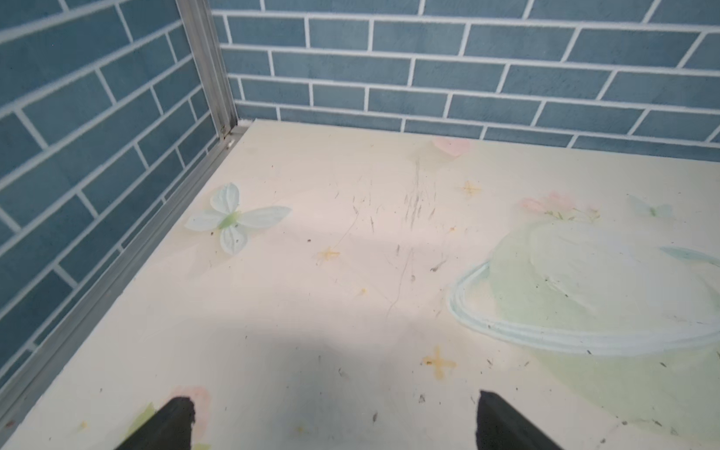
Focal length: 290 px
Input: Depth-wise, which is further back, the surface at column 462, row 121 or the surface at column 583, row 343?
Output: The surface at column 462, row 121
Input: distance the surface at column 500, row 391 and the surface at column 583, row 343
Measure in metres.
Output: Approx. 0.086 metres
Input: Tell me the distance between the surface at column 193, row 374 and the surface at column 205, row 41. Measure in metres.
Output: Approx. 0.437 metres
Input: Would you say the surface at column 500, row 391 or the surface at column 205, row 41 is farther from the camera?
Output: The surface at column 205, row 41
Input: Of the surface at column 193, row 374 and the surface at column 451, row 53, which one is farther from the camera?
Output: The surface at column 451, row 53
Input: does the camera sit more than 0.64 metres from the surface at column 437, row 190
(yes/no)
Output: No
